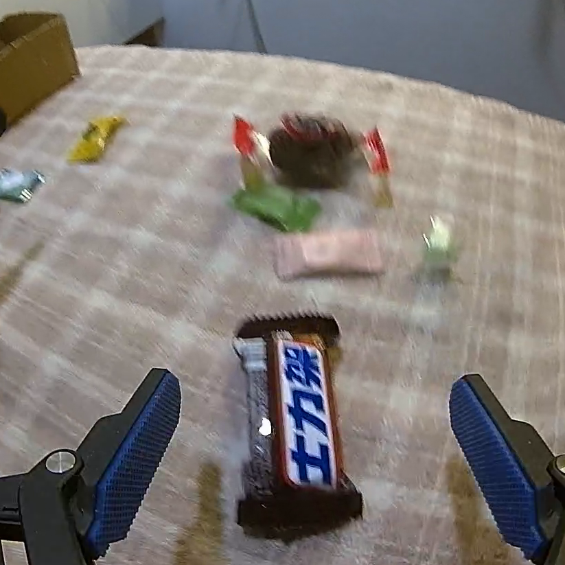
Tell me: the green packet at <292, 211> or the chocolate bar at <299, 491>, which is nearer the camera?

The chocolate bar

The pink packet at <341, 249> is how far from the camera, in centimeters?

19.6 centimeters

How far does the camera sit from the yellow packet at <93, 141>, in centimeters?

24.6 centimeters

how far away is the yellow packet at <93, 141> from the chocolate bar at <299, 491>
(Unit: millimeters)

244 millimeters

